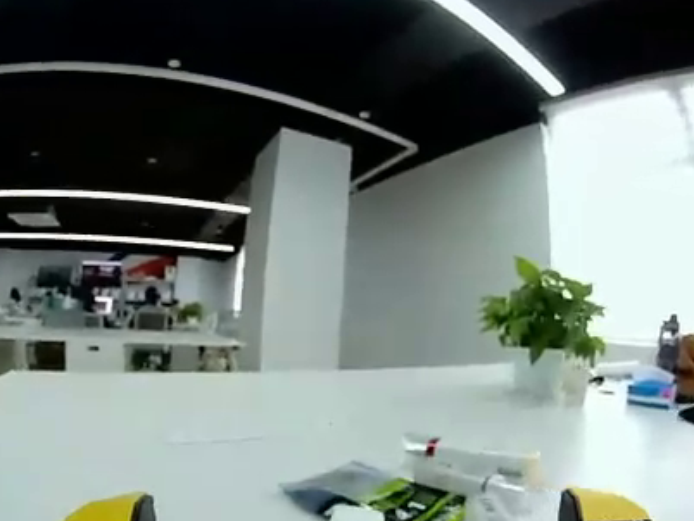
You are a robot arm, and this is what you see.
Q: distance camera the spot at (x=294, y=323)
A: 2.99m
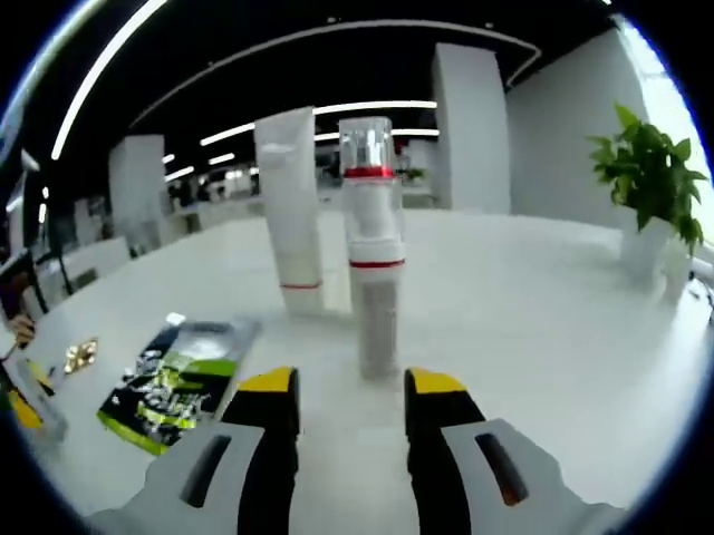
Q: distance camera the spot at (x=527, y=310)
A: 0.22m
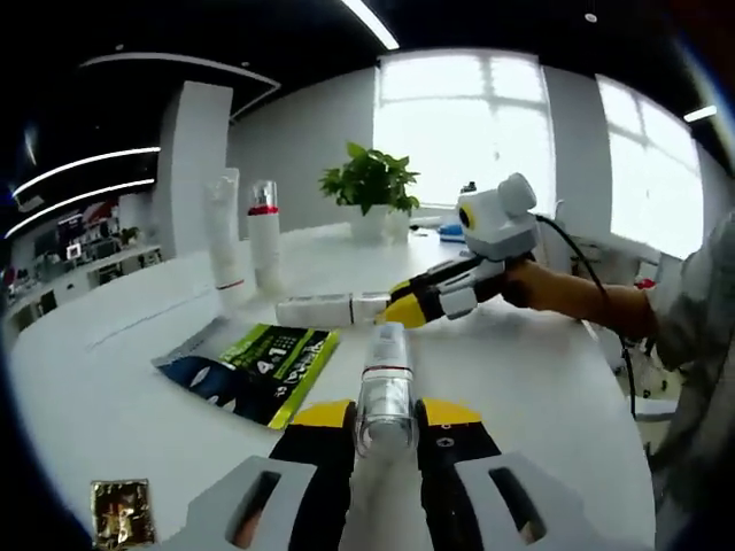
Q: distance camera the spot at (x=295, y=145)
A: 2.30m
